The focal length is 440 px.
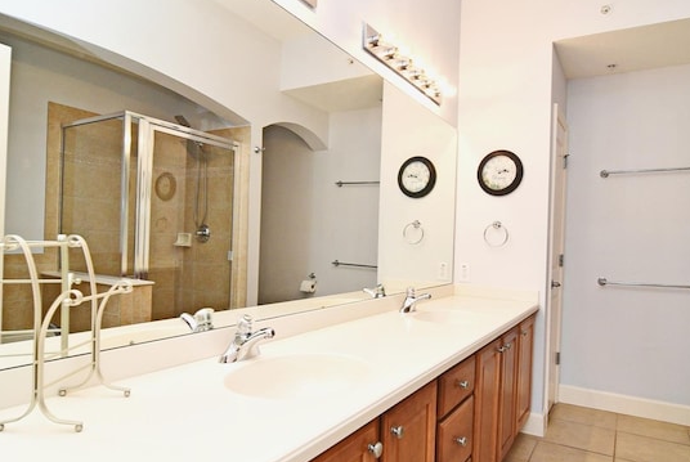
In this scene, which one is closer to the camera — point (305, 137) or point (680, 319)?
point (305, 137)

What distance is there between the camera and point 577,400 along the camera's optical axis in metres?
3.09

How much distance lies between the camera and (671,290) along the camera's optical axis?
2842 mm

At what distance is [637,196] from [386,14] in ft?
7.00

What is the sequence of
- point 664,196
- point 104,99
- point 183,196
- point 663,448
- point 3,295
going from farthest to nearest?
1. point 664,196
2. point 663,448
3. point 183,196
4. point 104,99
5. point 3,295

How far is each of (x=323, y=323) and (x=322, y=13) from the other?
120 centimetres

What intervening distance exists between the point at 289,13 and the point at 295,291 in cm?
99

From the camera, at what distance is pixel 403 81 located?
2.34 meters

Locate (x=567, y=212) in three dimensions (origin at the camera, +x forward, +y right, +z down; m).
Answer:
(3.18, 1.63, -0.13)

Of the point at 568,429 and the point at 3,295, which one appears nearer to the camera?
the point at 3,295

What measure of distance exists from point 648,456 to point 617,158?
6.25ft

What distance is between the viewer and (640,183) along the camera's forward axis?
2.95 m

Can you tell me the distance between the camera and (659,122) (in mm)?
2910

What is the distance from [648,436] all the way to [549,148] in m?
1.86

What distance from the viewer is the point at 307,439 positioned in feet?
2.47

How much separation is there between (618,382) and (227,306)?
9.55 ft

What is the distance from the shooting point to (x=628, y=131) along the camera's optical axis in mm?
3001

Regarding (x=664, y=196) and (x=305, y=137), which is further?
(x=664, y=196)

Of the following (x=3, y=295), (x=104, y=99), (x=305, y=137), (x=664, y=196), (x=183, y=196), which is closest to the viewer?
(x=3, y=295)

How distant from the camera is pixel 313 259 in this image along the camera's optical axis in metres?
1.80

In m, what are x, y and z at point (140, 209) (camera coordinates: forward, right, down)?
(1.13, -0.50, -0.05)

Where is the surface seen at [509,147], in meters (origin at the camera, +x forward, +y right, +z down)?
(2.75, 1.03, -0.52)

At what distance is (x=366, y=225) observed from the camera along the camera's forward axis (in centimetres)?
212
